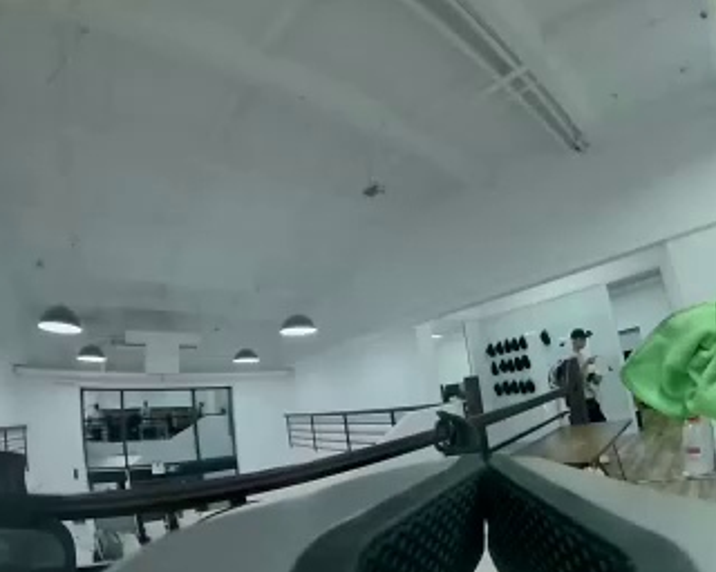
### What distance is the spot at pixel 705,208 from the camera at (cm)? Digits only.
187.6

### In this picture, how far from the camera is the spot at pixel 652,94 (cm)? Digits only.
210.4

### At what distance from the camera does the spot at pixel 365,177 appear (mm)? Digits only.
3817

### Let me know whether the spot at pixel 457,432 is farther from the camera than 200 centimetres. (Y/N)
N.

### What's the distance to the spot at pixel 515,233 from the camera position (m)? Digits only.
3.424

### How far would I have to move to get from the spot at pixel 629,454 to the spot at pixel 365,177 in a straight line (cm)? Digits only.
450.6

